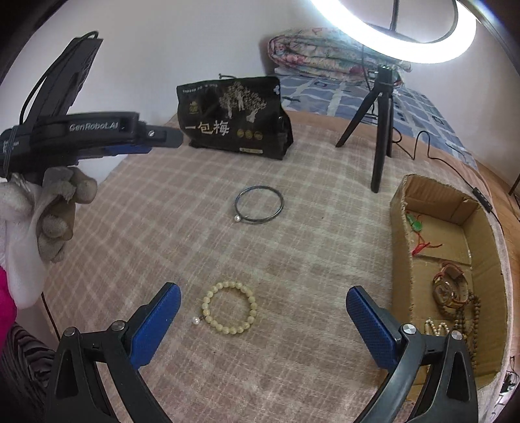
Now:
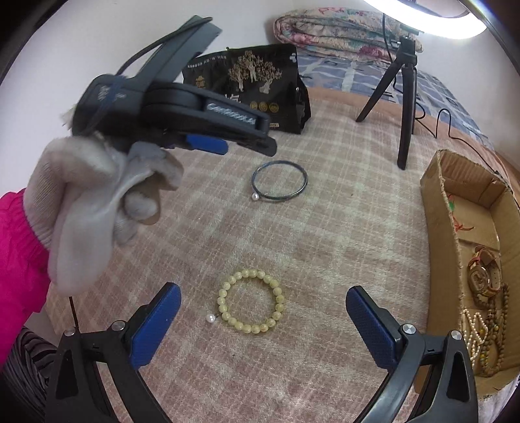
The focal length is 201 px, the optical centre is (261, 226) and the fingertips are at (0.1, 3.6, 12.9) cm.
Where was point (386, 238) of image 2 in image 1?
[351, 256]
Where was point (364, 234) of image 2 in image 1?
[330, 252]
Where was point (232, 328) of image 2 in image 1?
[214, 329]
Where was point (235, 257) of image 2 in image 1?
[218, 270]
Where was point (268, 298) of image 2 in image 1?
[244, 305]
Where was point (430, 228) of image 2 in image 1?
[394, 247]
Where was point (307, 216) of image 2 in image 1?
[280, 237]
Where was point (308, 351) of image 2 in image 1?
[277, 351]
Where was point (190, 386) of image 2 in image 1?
[177, 379]
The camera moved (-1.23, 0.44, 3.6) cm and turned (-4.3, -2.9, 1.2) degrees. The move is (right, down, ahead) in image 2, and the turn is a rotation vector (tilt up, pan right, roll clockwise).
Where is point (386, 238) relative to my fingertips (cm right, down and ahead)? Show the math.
Match in image 1: (351, 256)
Lens distortion: too large to triangulate
Depth by eye ~ 17.9 cm
Right of the camera ~ 13.0 cm
Down from the camera ~ 1.3 cm
From the fingertips = (right, down, depth) - fingertips = (13.0, 1.3, 17.9) - (0.1, 3.6, 12.9) = (12.9, -2.3, 5.0) cm
Between the fingers? no
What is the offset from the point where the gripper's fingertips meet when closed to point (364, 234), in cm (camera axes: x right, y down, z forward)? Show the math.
Match in image 1: (330, 252)
Lens distortion: too large to triangulate
Depth by eye ~ 18.6 cm
Right of the camera ~ 10.5 cm
Down from the camera ~ 0.8 cm
From the fingertips = (right, down, depth) - fingertips = (10.5, 0.8, 18.6) - (0.1, 3.6, 12.9) = (10.4, -2.8, 5.7) cm
Between the fingers? no
